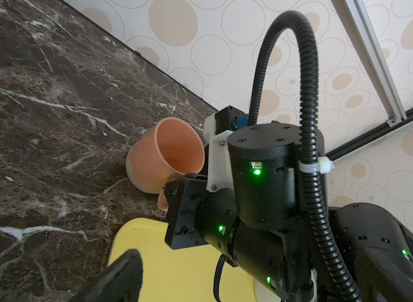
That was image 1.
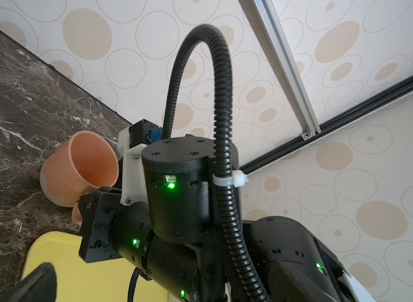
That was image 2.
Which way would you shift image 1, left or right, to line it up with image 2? Left.
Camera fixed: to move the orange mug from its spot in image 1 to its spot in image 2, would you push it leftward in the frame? Yes.
